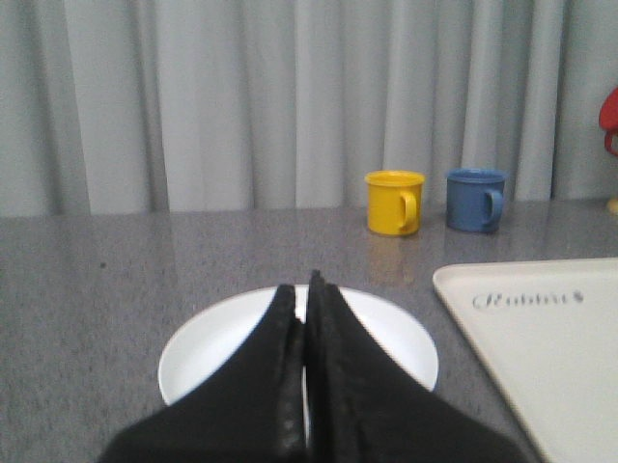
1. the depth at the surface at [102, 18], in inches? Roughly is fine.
26 inches
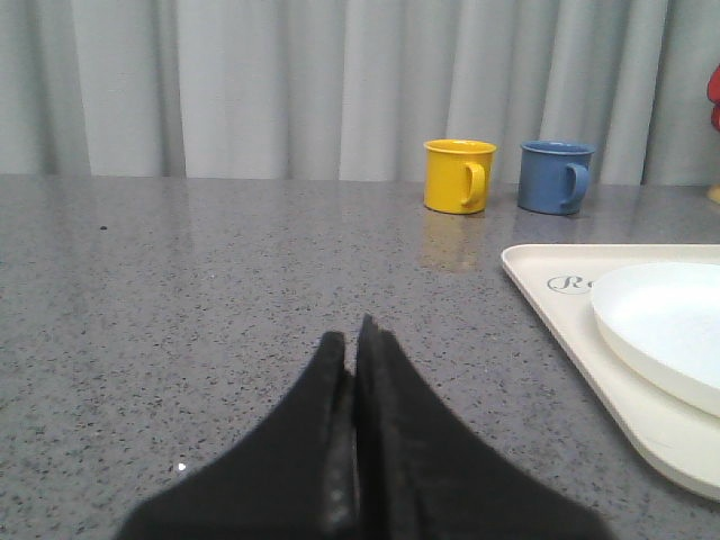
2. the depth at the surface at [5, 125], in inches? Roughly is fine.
27 inches
